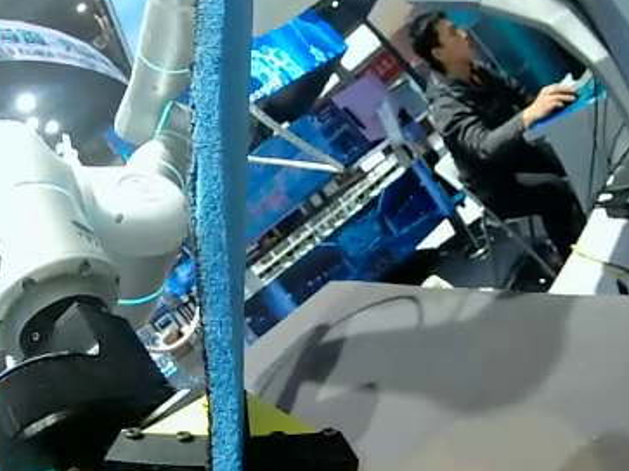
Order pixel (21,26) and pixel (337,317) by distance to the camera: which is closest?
That's pixel (337,317).
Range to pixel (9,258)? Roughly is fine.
It's about 15 cm away.
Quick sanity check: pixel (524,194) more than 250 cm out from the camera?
nope
